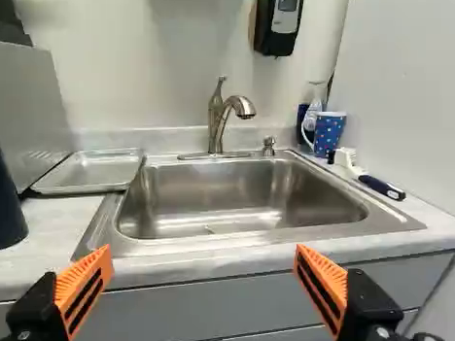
- Length of the blue patterned cup (cm)? Reply in plain English.
- The longest side of the blue patterned cup is approximately 14.6 centimeters.
- Which of these is closer to the viewer: the blue patterned cup or the faucet at [241, 104]? Reply in plain English.
- Looking at the blue patterned cup and the faucet at [241, 104], the camera sits closer to the faucet.
- Does the blue patterned cup measure wider than 4 centimeters across?
- yes
